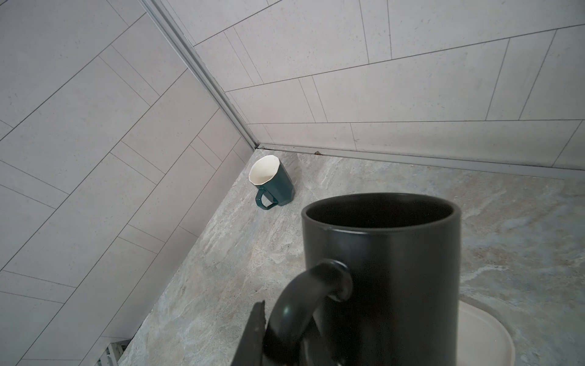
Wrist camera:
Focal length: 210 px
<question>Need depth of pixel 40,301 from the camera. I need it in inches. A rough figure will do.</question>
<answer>18 inches.</answer>
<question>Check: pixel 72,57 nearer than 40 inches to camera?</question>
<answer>Yes.</answer>
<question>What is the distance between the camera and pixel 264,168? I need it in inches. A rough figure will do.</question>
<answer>20 inches.</answer>
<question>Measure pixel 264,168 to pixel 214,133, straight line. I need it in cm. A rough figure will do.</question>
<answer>29 centimeters.</answer>
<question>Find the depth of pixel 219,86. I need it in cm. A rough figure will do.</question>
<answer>64 centimeters.</answer>
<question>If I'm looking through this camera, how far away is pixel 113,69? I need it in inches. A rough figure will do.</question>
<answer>19 inches.</answer>
